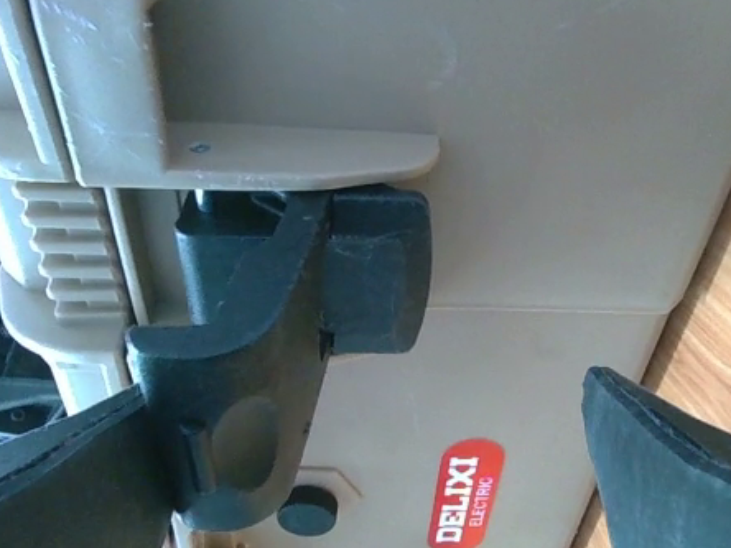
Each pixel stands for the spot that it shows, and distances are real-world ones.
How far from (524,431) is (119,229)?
151 mm

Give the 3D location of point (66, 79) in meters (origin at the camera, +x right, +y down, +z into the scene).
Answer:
(-0.059, -0.038, 0.132)

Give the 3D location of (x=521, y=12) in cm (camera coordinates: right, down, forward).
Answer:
(3.7, -6.2, 15.0)

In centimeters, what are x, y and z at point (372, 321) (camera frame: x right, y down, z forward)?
(0.2, 1.2, 16.4)

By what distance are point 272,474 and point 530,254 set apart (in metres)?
0.100

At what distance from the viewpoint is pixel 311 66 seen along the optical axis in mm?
153

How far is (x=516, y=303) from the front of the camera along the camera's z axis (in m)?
0.195

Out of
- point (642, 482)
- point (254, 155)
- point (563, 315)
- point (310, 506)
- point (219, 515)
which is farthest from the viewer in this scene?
point (310, 506)

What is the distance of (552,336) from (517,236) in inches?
1.62

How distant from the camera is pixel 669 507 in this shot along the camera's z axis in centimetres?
9.5

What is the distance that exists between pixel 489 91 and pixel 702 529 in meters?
0.112

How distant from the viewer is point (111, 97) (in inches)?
5.30

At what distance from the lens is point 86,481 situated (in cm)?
10.1

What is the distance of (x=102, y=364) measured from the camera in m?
0.179

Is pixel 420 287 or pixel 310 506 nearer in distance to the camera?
pixel 420 287

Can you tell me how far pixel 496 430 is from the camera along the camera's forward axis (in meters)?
0.226

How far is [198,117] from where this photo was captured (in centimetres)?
15.8

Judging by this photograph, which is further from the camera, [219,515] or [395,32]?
[395,32]

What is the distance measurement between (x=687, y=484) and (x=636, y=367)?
136mm

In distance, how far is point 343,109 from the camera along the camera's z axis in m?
0.160

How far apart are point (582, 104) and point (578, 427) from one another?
0.401ft

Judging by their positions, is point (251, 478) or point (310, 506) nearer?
point (251, 478)

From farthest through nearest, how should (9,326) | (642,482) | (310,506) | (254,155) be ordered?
(310,506), (9,326), (254,155), (642,482)
